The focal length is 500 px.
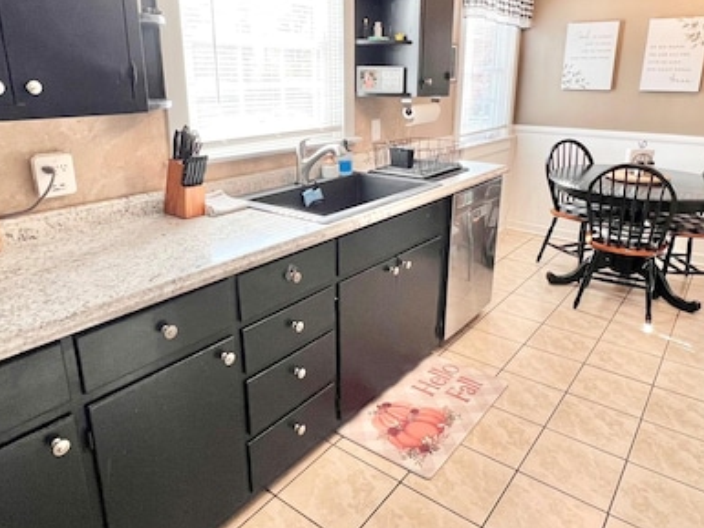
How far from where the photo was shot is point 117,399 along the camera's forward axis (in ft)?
3.97

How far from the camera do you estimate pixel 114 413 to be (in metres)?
1.21

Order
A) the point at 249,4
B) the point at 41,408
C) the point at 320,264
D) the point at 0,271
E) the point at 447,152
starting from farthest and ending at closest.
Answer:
the point at 447,152 → the point at 249,4 → the point at 320,264 → the point at 0,271 → the point at 41,408

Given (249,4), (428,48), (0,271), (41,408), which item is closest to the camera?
(41,408)

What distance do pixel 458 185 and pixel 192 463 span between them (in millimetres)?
1558

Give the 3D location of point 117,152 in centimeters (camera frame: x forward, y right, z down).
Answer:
(168, -79, -38)

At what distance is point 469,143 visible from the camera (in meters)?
3.74

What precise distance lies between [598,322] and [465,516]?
1.72m

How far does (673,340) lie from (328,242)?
7.19ft

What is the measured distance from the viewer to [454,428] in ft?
6.91

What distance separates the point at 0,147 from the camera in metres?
1.42

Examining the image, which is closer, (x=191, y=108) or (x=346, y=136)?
(x=191, y=108)

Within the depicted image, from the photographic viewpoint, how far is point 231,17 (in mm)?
1973

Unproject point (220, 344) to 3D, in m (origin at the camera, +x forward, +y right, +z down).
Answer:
(1.42, -0.36, 0.22)

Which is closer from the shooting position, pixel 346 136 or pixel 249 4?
pixel 249 4

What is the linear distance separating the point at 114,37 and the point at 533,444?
2.01 m

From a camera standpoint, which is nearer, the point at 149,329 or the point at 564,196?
the point at 149,329

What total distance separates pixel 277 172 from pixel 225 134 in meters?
0.28

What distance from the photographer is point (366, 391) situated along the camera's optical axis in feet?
6.99

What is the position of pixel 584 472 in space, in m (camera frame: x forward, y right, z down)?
(1.89, 0.85, 0.75)

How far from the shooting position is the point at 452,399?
2.28 metres

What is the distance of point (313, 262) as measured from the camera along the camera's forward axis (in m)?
1.64

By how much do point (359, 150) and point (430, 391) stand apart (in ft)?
4.24
